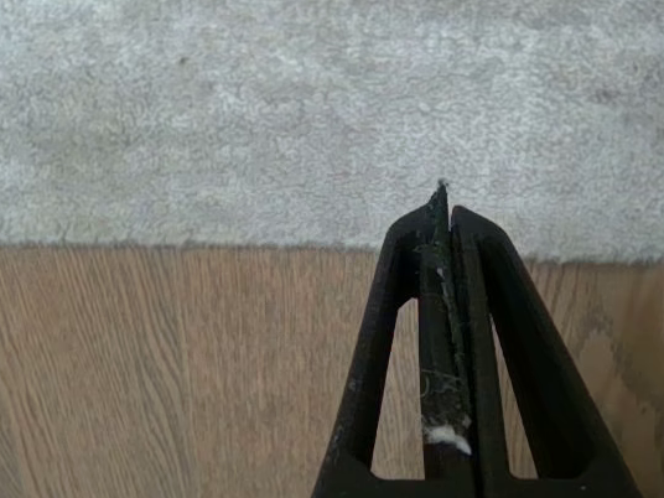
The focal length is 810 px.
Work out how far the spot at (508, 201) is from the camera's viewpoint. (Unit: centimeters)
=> 45.1
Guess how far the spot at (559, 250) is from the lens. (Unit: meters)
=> 0.452
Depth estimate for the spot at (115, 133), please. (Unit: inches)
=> 18.4
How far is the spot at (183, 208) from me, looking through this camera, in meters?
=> 0.482
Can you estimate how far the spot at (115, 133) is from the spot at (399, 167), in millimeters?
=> 163
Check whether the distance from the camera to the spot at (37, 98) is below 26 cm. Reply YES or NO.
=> NO.
